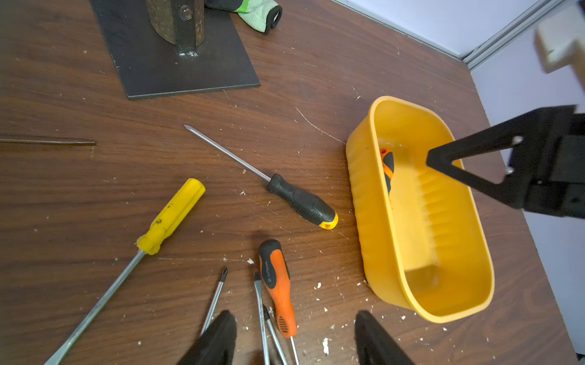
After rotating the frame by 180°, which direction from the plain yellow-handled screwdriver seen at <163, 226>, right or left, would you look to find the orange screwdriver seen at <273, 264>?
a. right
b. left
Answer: b
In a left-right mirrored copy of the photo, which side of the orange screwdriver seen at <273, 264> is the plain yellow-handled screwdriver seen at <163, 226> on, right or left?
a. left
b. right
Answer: b
